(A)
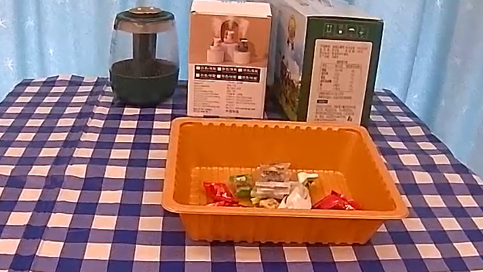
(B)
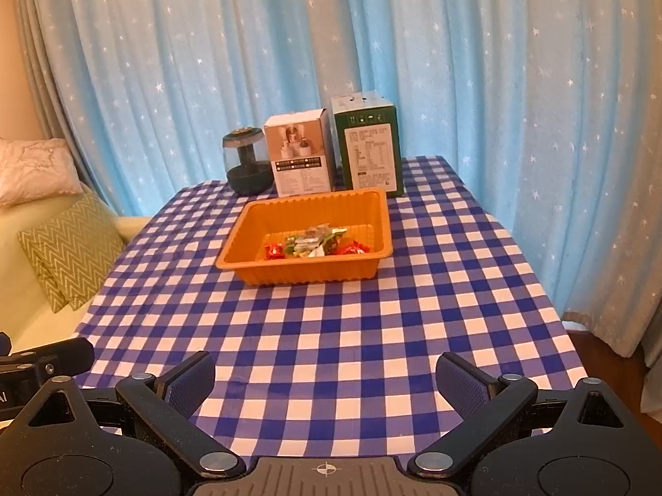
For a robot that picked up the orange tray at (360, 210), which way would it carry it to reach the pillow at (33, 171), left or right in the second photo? left
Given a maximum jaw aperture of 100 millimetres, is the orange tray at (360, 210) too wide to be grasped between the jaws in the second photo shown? yes
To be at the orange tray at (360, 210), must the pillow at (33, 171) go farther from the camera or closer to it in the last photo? closer
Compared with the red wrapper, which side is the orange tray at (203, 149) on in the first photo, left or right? left
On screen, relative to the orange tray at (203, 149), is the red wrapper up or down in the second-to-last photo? down
